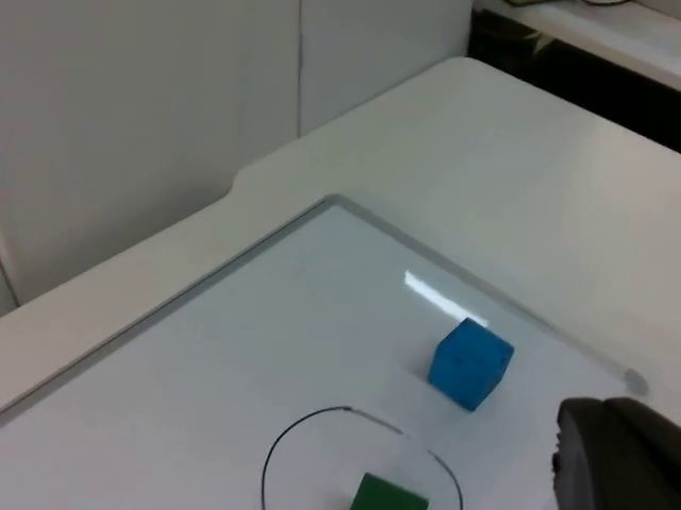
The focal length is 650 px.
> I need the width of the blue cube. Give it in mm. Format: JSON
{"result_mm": 60}
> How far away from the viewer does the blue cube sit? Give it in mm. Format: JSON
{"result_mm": 547}
